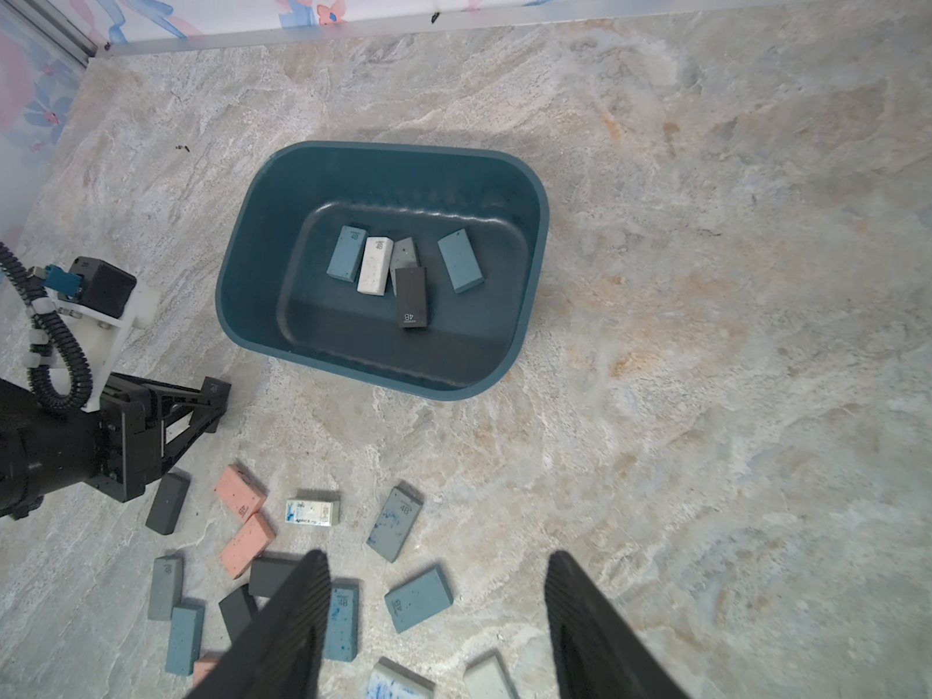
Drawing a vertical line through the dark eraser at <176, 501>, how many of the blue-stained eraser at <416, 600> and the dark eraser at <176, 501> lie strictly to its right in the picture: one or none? one
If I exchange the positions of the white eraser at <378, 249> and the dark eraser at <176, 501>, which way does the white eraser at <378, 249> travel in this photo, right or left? left
